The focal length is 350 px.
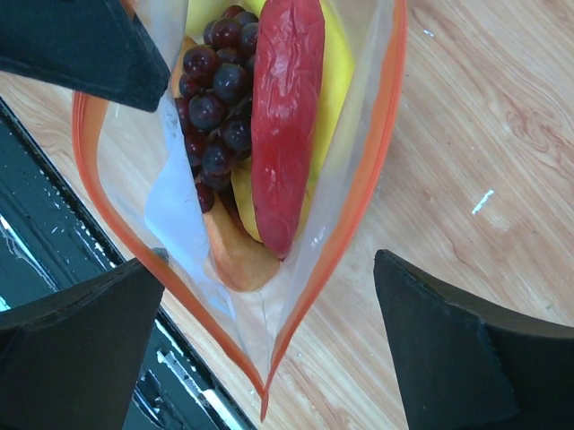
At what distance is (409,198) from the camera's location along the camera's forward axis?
31.1 cm

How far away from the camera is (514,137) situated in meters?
0.300

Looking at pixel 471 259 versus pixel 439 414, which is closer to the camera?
pixel 439 414

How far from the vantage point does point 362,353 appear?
31.9 cm

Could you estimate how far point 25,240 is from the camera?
351mm

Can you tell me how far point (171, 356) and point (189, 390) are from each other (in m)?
0.037

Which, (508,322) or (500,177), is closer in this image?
(508,322)

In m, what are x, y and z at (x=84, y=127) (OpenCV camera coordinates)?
(-0.065, -0.028, 0.113)

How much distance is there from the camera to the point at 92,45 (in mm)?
98

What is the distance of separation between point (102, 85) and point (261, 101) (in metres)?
0.065

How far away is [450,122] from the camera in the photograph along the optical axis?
30.5 centimetres

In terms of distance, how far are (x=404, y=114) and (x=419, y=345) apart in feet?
0.826

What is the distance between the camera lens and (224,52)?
17.9cm

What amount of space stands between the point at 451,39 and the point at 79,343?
347mm

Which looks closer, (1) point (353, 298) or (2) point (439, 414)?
(2) point (439, 414)

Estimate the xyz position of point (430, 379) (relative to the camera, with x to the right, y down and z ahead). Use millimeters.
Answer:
(40, 46, 94)

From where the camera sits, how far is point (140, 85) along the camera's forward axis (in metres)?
0.110
